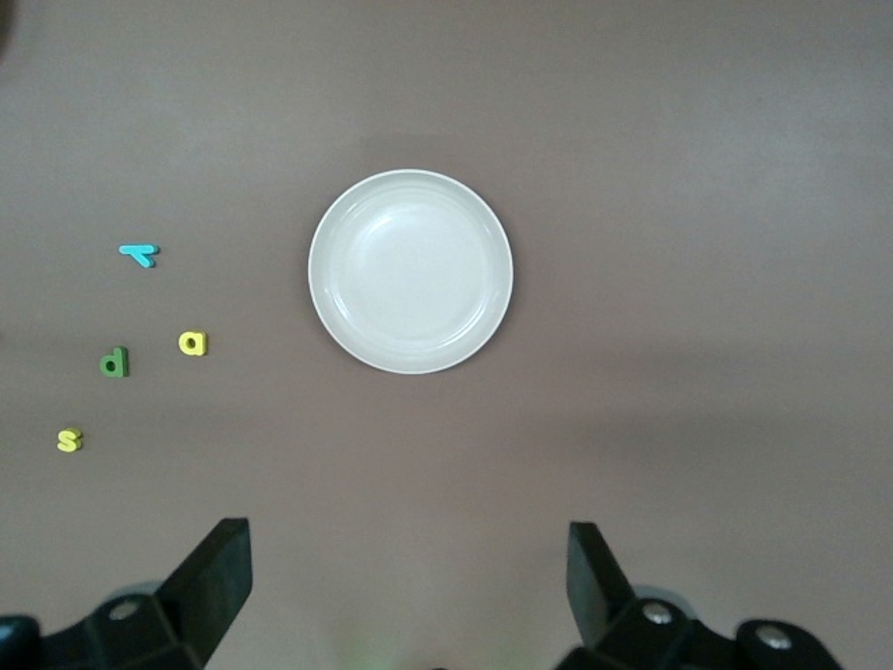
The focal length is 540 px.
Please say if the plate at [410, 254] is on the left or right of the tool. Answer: left
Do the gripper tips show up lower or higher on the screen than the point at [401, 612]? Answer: higher
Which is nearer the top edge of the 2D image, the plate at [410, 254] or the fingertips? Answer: the plate at [410, 254]
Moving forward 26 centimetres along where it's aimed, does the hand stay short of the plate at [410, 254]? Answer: yes
